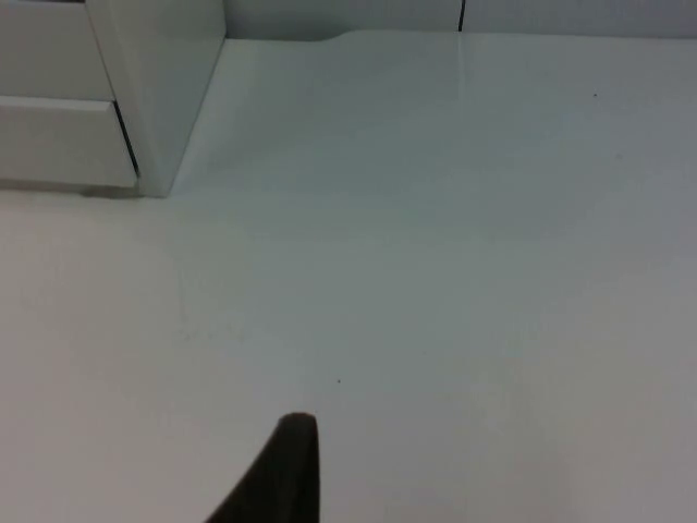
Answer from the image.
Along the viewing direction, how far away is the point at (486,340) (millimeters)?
469 millimeters

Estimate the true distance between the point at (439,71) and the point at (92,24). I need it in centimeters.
37.1 centimeters

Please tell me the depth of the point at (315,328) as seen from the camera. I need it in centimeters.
47.4 centimeters

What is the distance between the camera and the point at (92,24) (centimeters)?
42.4 centimeters

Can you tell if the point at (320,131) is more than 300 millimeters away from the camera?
yes

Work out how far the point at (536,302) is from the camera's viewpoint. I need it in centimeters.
49.2 centimeters

